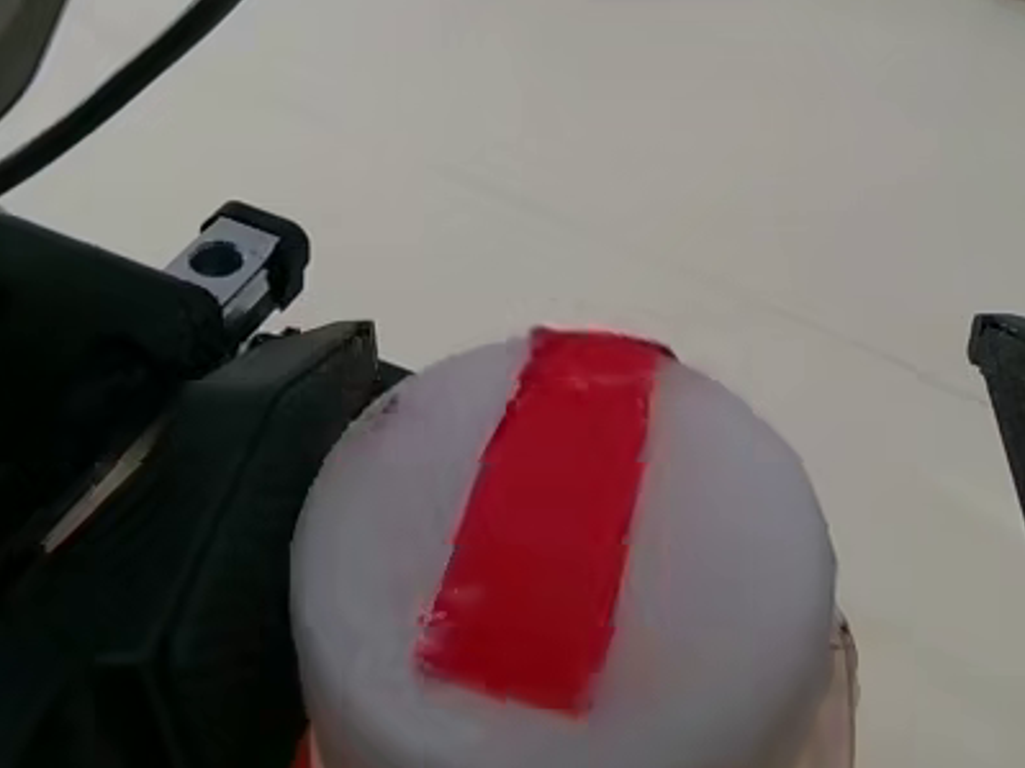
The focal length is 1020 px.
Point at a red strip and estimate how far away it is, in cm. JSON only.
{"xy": [517, 628], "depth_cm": 6.4}
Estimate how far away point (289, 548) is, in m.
0.07
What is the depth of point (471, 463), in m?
0.07
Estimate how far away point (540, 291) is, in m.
0.35
